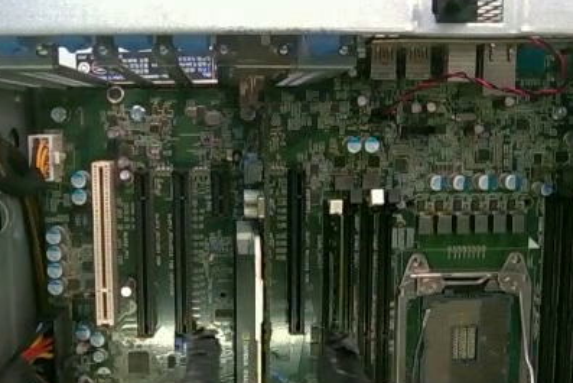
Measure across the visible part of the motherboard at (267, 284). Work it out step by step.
Real span ~ 28.2 cm
Edge pixels: (59, 308), (567, 250)
Apparent span = sqrt((567 - 59)**2 + (308 - 250)**2) = 511 px
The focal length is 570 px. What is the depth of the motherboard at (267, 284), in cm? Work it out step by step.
Distance = focal length * real span / apparent span = 570 * 28.2 / 511 = 31.5 cm
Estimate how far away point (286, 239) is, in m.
0.308
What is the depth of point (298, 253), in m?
0.308
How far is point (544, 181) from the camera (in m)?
0.312
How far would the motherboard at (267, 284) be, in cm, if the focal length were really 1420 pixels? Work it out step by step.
Distance = focal length * real span / apparent span = 1420 * 28.2 / 511 = 78.4 cm
